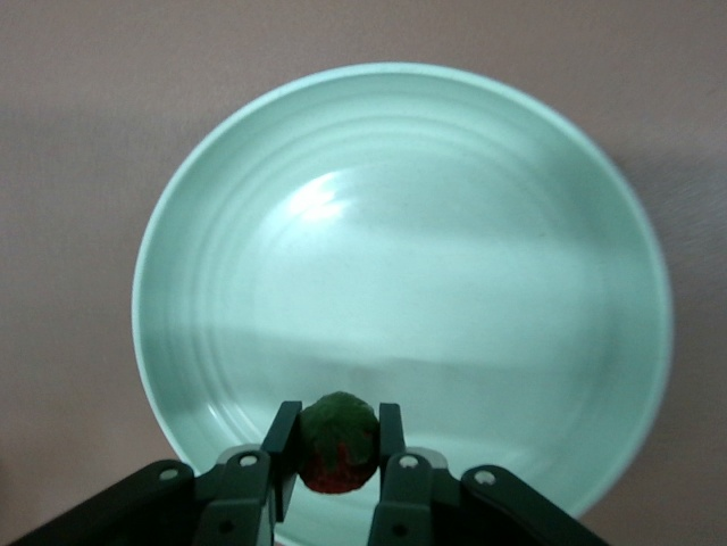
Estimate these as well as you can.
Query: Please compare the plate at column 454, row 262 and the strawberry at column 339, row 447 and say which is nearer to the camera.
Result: The strawberry sits closer.
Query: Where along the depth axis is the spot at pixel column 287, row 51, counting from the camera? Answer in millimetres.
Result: 169 mm or so.
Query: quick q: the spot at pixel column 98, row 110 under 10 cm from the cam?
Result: no
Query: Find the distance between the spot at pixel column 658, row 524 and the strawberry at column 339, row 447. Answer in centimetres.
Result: Roughly 16.4 cm.
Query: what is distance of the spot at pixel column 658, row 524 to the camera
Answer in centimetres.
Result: The depth is 19.6 cm.
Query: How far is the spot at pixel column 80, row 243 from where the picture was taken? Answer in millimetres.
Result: 196 mm or so.
